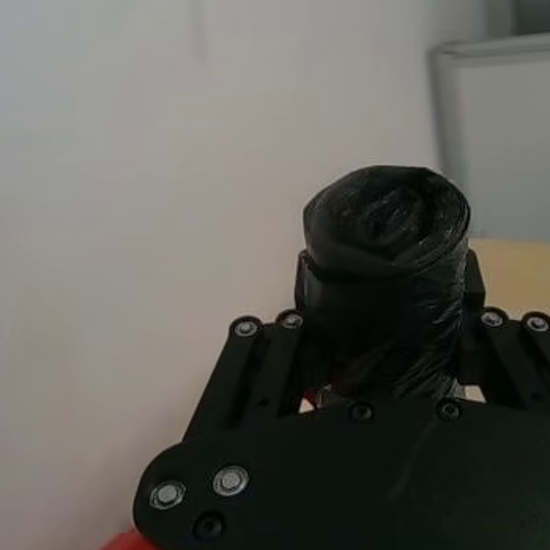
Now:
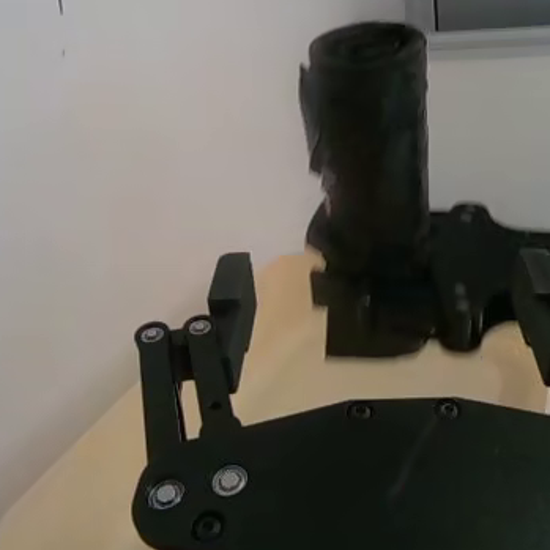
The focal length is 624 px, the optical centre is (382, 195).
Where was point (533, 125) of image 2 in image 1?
out of view
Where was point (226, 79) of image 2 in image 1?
[335, 95]
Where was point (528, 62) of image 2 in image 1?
out of view
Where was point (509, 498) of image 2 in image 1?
on the gripper
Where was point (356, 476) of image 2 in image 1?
on the gripper
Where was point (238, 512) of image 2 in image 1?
on the gripper
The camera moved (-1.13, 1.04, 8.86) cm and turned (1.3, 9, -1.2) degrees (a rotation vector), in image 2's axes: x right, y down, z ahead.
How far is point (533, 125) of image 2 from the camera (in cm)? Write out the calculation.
In image 1: out of view, so can't triangulate
Depth by eye ≈ 74.1 cm
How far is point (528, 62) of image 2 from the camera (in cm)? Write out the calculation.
In image 1: out of view, so can't triangulate
Depth by eye ≈ 71.8 cm
